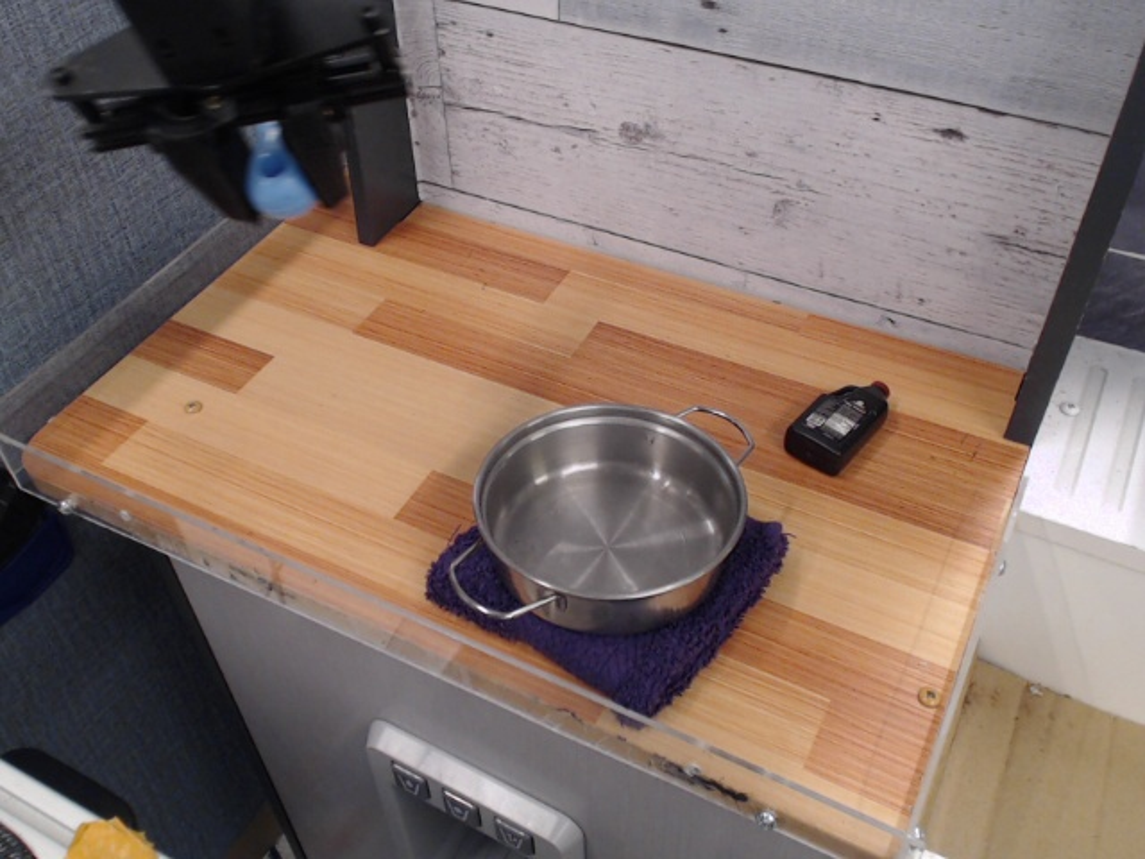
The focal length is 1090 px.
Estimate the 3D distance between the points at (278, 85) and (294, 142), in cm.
1.7
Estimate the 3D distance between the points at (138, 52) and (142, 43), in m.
0.03
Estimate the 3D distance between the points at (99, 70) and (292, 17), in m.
0.06
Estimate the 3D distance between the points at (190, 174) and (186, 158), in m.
0.008
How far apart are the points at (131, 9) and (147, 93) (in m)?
0.03
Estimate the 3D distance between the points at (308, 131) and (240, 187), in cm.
4.3
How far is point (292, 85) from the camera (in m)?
0.33
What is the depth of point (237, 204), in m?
0.36
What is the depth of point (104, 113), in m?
0.34
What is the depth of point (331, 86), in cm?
33.0
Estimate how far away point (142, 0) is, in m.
0.28
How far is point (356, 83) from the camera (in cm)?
32.9
